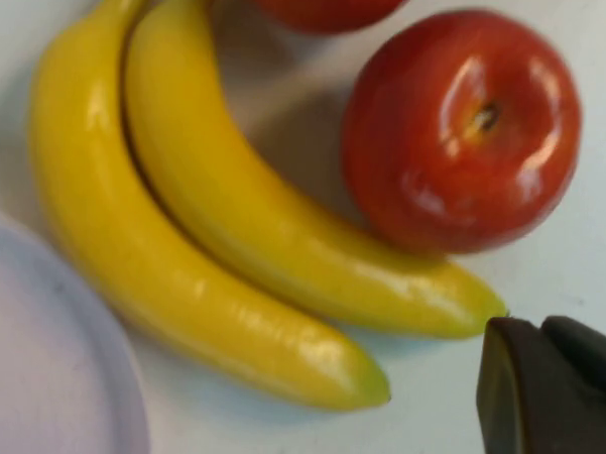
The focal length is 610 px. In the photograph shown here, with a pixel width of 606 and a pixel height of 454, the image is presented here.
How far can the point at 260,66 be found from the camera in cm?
25.2

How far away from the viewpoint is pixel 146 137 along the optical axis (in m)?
0.213

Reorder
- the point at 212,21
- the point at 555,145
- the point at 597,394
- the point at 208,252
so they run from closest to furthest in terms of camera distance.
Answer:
the point at 597,394 → the point at 555,145 → the point at 208,252 → the point at 212,21

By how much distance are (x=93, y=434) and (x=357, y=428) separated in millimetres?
110

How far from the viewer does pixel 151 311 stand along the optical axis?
215 mm

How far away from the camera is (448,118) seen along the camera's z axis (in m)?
0.187

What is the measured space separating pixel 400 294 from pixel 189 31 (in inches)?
4.85

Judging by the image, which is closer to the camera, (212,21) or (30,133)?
(30,133)

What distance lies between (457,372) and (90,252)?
15.9 centimetres

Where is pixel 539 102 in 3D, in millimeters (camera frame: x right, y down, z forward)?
(73, -38, 192)

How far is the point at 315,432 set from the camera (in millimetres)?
261

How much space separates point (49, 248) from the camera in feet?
0.774

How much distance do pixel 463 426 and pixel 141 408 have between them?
0.448 ft

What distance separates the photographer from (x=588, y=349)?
97 millimetres

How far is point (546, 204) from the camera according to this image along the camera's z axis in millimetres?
198

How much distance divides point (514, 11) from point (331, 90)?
83 millimetres

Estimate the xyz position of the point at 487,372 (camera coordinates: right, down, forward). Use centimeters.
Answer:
(3.4, 2.7, 11.2)

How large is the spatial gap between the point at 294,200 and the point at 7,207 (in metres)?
0.116

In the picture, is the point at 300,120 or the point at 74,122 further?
the point at 300,120

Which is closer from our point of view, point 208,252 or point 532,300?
point 208,252

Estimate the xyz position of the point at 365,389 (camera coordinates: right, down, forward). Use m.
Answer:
(0.024, 0.062, 0.231)

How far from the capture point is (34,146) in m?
0.212

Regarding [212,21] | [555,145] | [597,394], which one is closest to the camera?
[597,394]
